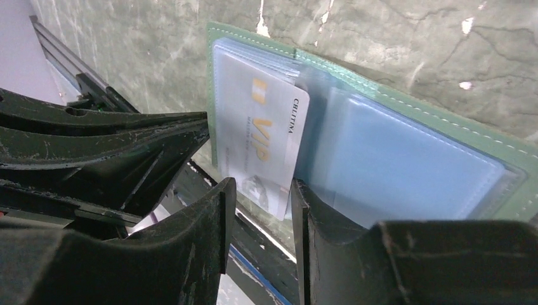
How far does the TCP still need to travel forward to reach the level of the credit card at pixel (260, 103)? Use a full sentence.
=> The credit card lies ahead of the gripper tips, along the gripper axis, by 2.3 centimeters.
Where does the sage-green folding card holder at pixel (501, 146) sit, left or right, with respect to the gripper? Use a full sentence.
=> The sage-green folding card holder lies to the gripper's right.
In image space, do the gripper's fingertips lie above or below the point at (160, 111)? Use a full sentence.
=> The gripper's fingertips appear below the point at (160, 111) in the photo.
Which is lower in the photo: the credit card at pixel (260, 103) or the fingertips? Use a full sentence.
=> The fingertips are lower in the photo.
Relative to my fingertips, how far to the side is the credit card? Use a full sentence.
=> Compared with the fingertips, the credit card sits off to the side by 0.1 centimeters to the left.
